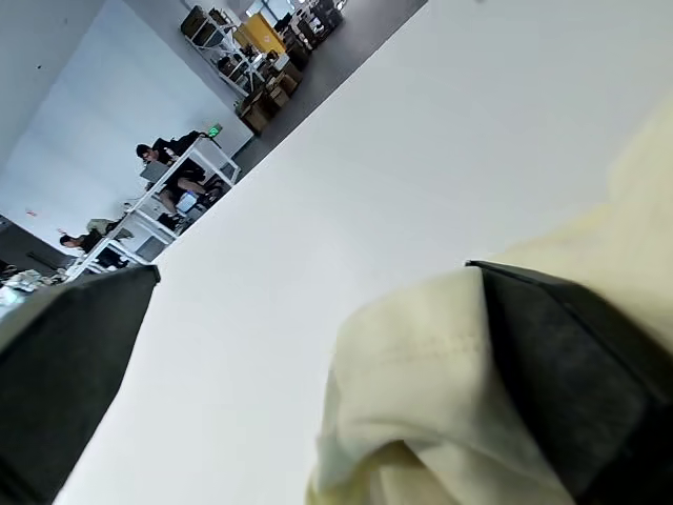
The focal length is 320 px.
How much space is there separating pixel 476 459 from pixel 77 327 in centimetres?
8.8

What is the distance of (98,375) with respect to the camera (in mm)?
71

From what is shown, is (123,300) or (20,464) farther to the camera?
(123,300)

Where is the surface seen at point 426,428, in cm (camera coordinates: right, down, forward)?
(2.0, 3.6, 7.1)

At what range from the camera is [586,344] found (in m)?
0.06

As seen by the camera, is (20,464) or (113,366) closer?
(20,464)

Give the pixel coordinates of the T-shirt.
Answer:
(421,390)

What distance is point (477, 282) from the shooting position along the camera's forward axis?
79 millimetres

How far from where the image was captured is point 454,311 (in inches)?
3.06

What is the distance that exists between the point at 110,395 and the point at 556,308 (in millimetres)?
99

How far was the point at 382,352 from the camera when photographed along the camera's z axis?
0.282 feet

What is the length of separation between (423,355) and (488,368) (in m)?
0.01

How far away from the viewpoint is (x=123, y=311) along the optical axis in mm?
82

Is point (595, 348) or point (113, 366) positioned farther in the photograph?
point (113, 366)

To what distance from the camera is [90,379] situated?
0.225 feet

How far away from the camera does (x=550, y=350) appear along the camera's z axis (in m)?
0.06

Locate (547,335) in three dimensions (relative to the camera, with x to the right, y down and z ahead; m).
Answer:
(0.042, 0.014, 0.063)
